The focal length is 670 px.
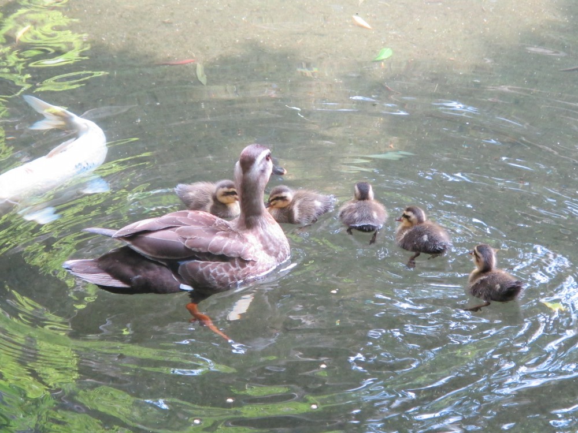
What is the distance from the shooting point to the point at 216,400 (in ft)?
10.7

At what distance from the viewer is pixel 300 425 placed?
10.2ft

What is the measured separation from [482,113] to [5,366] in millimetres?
4580

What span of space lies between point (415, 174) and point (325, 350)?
2109 millimetres

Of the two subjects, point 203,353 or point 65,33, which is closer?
point 203,353

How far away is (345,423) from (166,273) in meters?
1.48

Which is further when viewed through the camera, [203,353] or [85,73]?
[85,73]

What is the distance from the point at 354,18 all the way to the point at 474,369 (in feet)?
19.4

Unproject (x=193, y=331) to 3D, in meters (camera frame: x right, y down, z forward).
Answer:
(-0.53, 0.64, 3.72)

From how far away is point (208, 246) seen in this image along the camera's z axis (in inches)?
161

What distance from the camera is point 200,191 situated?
4934mm

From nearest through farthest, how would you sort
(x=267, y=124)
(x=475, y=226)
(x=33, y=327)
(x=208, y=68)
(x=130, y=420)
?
(x=130, y=420) → (x=33, y=327) → (x=475, y=226) → (x=267, y=124) → (x=208, y=68)

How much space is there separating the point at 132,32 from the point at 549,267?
576 cm

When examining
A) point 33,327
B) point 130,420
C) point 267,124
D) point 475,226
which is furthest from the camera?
point 267,124

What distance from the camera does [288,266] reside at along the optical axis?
14.6 feet

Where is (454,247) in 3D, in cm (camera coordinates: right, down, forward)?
(110, 21, 446)

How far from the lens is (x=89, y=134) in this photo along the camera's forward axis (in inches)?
221

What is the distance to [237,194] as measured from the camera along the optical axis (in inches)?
182

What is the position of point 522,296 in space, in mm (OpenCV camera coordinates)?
(1367, 469, 3926)

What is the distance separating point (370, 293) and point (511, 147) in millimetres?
2362

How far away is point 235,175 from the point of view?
174 inches

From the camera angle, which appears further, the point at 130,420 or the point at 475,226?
the point at 475,226

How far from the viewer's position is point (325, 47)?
7668mm
